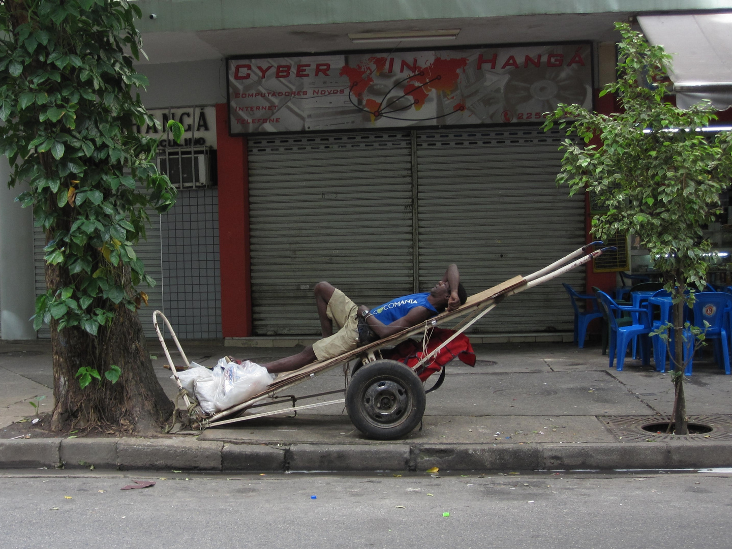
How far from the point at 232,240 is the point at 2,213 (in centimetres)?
398

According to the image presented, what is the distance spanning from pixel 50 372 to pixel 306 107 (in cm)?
502

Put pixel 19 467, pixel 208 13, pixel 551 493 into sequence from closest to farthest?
1. pixel 551 493
2. pixel 19 467
3. pixel 208 13

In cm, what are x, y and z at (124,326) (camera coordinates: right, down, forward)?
(-209, 45, 626)

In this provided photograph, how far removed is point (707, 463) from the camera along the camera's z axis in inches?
218

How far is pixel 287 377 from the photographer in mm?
6017

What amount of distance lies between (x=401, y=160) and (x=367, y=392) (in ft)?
18.2

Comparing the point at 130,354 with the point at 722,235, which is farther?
the point at 722,235

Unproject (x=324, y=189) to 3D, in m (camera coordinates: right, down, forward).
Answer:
(-0.63, -1.27, 10.81)

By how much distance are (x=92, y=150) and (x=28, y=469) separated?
2633 mm

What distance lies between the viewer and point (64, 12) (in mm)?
5497

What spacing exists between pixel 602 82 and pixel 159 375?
23.8 ft

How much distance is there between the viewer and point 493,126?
34.3 ft

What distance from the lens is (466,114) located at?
1033 centimetres

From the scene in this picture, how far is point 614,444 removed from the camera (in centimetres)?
566

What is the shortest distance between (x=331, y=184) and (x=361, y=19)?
257cm

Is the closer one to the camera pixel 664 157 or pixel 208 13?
pixel 664 157

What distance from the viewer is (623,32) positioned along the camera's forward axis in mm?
5896

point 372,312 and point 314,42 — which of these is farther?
point 314,42

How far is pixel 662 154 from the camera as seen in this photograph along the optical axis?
5687 millimetres

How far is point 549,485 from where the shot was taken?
17.0ft

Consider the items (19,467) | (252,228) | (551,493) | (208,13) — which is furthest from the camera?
(252,228)

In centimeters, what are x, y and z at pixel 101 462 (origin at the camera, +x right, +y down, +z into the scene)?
(-213, 152, 584)
